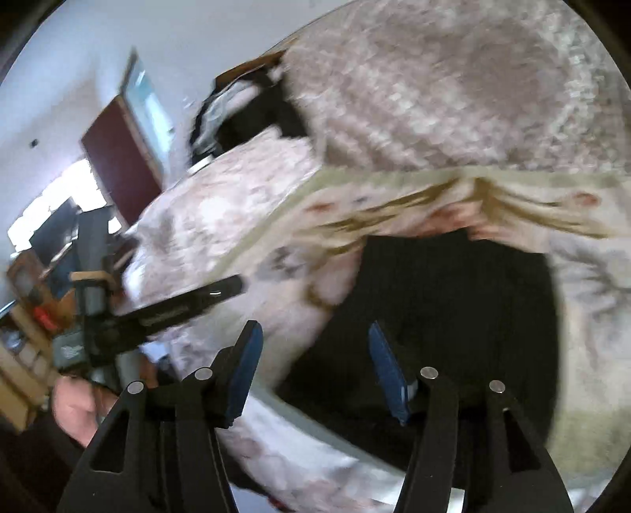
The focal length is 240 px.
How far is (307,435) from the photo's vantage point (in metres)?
0.16

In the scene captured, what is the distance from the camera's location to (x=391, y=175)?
19.62 inches

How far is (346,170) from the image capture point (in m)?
0.59

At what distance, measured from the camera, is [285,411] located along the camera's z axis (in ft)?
0.60

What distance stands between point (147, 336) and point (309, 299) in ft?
0.62

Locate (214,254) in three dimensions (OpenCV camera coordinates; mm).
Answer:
(-192, -20, 442)

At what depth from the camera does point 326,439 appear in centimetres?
15.3

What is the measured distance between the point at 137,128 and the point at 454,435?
119.39 inches

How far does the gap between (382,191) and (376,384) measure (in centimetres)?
37.5

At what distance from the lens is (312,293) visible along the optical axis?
0.944 feet

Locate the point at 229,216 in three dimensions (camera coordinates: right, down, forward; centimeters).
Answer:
(-16.6, -9.6, 45.1)

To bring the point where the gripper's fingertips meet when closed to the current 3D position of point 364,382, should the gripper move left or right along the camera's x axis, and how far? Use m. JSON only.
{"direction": "right", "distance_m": 0.037}

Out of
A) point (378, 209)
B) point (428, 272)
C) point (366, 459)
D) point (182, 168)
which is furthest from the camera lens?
point (182, 168)

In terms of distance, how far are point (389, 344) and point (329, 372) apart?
10.6 cm

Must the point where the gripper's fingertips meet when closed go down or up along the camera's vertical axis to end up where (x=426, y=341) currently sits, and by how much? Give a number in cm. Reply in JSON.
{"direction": "down", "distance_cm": 2.4}

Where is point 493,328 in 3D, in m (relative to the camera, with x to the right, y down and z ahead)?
(0.140, 0.049, 0.147)

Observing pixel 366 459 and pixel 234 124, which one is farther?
pixel 234 124

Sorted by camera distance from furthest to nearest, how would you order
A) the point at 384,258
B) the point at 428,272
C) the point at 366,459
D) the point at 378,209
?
the point at 378,209
the point at 384,258
the point at 428,272
the point at 366,459

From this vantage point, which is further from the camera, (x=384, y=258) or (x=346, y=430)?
(x=384, y=258)

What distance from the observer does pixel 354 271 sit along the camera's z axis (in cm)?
29.6

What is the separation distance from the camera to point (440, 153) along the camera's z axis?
0.43 m

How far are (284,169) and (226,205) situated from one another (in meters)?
0.17

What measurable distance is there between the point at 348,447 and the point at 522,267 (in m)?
0.22

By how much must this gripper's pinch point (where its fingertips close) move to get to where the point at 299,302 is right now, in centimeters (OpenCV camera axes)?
(-1.8, 0.7, 15.1)

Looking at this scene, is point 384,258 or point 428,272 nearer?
point 428,272

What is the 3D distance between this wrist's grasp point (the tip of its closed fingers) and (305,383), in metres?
0.08

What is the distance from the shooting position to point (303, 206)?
48.3 centimetres
